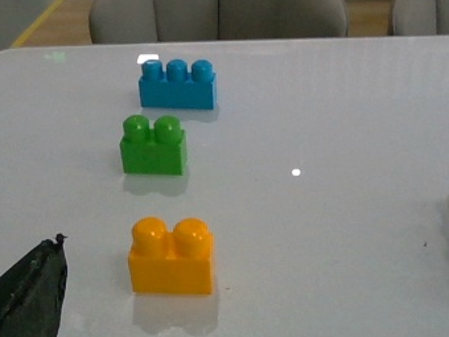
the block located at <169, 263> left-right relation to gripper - left
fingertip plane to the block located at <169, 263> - 21.7cm
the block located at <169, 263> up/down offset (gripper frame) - 22.7cm down
